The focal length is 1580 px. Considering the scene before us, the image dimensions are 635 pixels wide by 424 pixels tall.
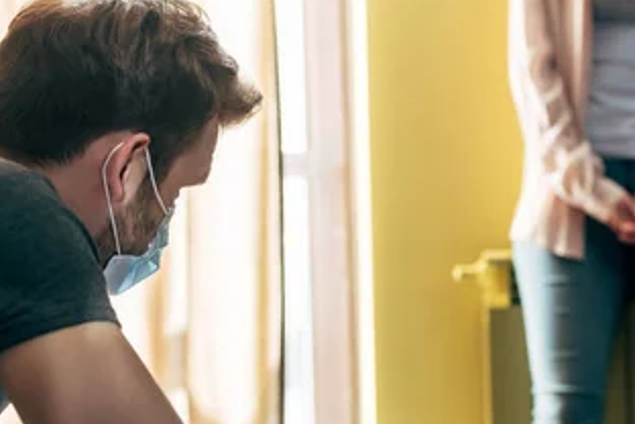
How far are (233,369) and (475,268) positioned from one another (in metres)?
0.47

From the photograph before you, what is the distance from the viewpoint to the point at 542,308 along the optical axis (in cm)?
260

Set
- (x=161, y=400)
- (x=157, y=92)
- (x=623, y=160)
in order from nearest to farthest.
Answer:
(x=161, y=400) < (x=157, y=92) < (x=623, y=160)

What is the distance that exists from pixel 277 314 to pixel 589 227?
591mm

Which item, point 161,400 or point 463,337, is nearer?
point 161,400

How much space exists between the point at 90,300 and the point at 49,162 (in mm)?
244

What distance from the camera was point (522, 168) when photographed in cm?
293

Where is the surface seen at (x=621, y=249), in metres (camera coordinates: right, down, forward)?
(0.51, 0.06, 2.67)

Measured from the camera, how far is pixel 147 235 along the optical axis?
1.32m

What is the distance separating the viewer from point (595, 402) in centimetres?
259

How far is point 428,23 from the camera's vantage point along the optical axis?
2924 mm

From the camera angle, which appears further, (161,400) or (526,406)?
(526,406)

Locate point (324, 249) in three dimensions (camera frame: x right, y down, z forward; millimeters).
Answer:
(14, 72, 3028)

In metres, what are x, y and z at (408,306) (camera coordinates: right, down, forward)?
(0.17, 0.18, 2.93)

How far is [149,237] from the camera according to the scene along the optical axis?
4.37ft

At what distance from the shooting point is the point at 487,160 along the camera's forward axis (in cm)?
293

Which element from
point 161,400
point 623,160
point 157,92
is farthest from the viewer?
point 623,160

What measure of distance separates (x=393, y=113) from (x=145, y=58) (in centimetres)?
172

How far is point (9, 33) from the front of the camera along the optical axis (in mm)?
1237

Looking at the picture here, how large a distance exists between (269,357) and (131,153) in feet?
5.39

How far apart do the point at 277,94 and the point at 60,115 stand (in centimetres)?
165

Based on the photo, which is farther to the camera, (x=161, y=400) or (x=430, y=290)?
(x=430, y=290)

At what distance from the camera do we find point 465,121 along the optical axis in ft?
9.61
